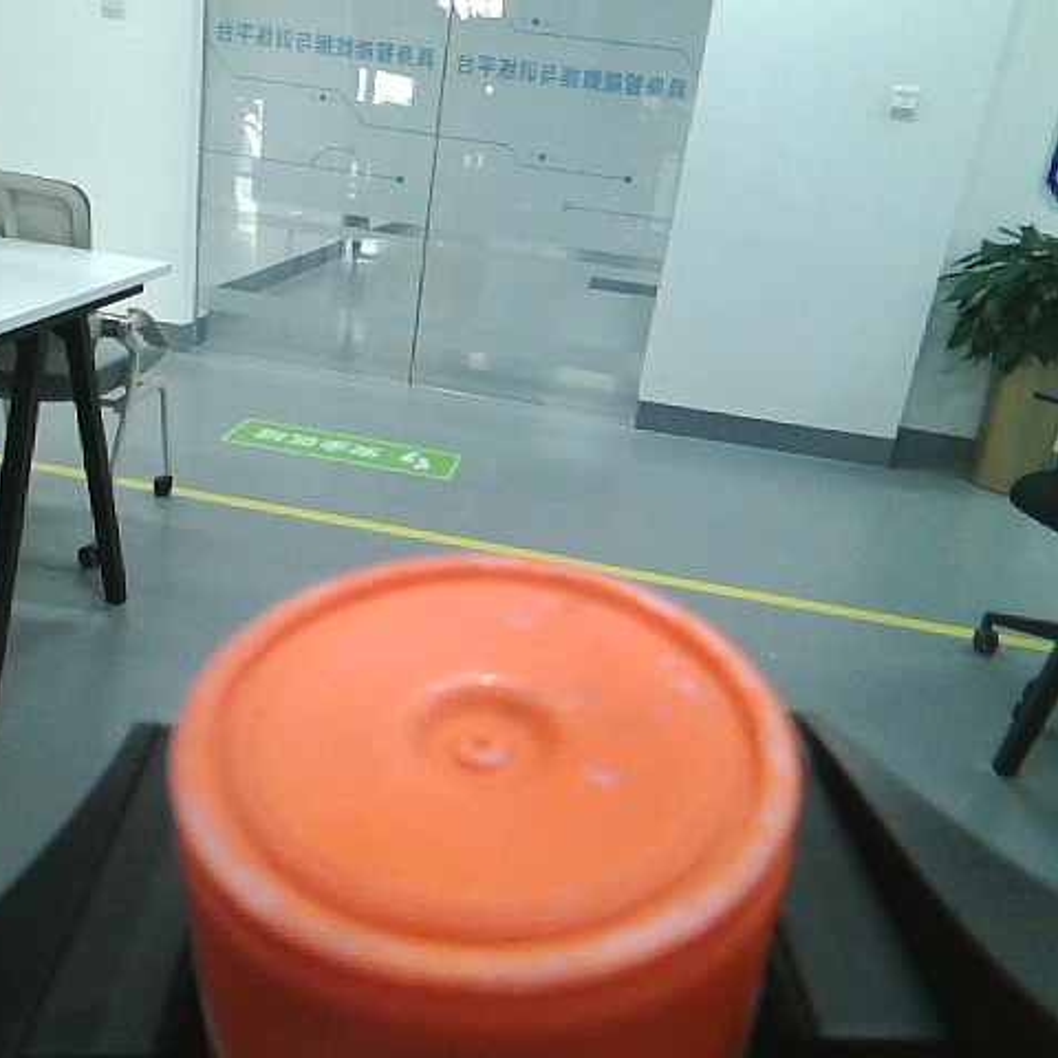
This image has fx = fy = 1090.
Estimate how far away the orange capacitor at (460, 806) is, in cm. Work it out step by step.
Actual size ≈ 4.3 cm
Edge pixels: (173, 806), (801, 806)
Size in the image = 801 − 173 = 628 px
Depth = focal length × actual size / size in the image = 1090 × 4.3 / 628 = 7.5 cm
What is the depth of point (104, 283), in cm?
201.3
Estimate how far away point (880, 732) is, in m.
2.256
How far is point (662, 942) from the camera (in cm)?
6.6
